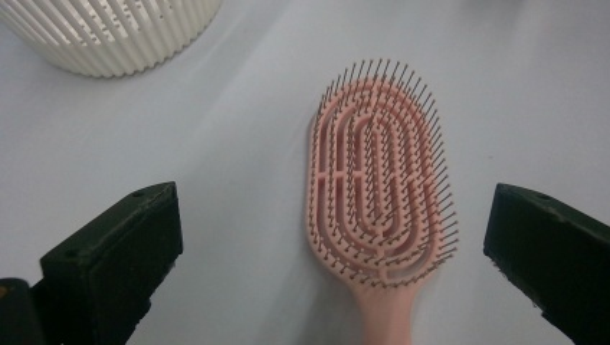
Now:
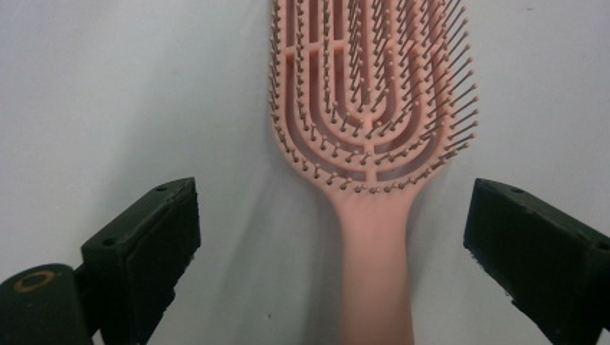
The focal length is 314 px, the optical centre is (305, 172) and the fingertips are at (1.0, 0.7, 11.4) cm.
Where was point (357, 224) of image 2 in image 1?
[373, 311]
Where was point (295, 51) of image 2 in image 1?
[326, 176]
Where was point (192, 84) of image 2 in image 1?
[244, 191]
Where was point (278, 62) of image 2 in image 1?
[312, 182]
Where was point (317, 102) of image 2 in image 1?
[342, 215]
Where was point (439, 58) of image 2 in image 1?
[430, 190]
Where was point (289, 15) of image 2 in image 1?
[322, 150]
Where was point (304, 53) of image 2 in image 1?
[332, 178]
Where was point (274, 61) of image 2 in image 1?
[308, 181]
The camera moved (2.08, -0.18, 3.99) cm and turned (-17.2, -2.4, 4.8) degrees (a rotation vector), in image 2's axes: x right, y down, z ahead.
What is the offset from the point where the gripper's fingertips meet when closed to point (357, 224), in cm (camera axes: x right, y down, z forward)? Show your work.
In image 1: (373, 311)
Lens distortion: small
Corrected for the turn = (373, 311) rotated by (17.2, 2.4, -4.8) degrees = (388, 204)
Parallax in x = 388 - 357 = 31 px
Pixels from centre = 388 - 305 = 83 px
Depth = (focal length * move right - pixels from centre * move ahead) / parallax = (314 * 2.08 - 83 * 3.99) / 31 = (653.12 - 331.17) / 31 = 321.95 / 31 = 10.4 cm
Right of the camera = (x - centre x) * depth / focal length = (357 - 305) * 10.4 / 314 = 1.7 cm
Down from the camera = (y - centre y) * depth / focal length = (224 - 172) * 10.4 / 314 = 1.7 cm
Offset = (right, down, depth) - fingertips = (1.7, 1.7, 10.4) - (1.0, 0.7, 11.4) = (0.7, 1.0, -1.0) cm
Would closing now pinch that exact spot? yes
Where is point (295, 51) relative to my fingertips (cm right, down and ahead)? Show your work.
In image 1: (326, 176)
Lens distortion: small
Corrected for the turn = (326, 176) rotated by (17.2, 2.4, -4.8) degrees = (337, 77)
Parallax in x = 337 - 295 = 42 px
Pixels from centre = 337 - 305 = 32 px
Depth = (focal length * move right - pixels from centre * move ahead) / parallax = (314 * 2.08 - 32 * 3.99) / 42 = (653.12 - 127.68) / 42 = 525.44 / 42 = 12.5 cm
Right of the camera = (x - centre x) * depth / focal length = (295 - 305) * 12.5 / 314 = -0.4 cm
Down from the camera = (y - centre y) * depth / focal length = (51 - 172) * 12.5 / 314 = -4.8 cm
Offset = (right, down, depth) - fingertips = (-0.4, -4.8, 12.5) - (1.0, 0.7, 11.4) = (-1.4, -5.5, 1.1) cm
Would closing now pinch that exact spot? no
